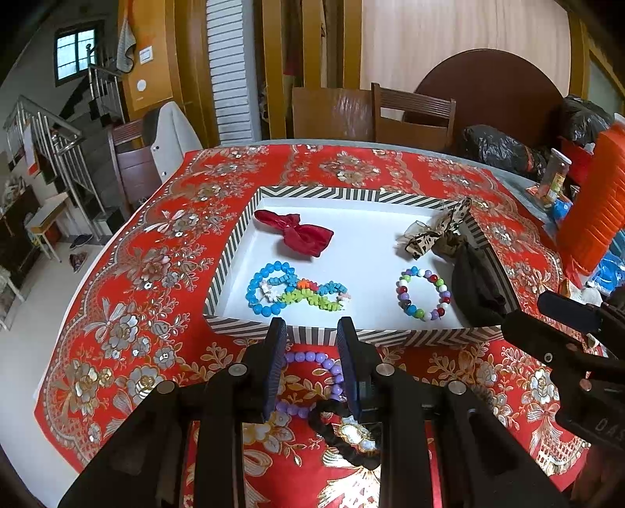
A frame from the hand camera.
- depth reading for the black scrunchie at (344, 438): 15.4cm
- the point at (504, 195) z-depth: 44.5cm
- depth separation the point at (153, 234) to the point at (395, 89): 57.7cm
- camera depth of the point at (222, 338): 21.8cm
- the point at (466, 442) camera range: 4.0cm
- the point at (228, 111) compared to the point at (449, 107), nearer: the point at (449, 107)
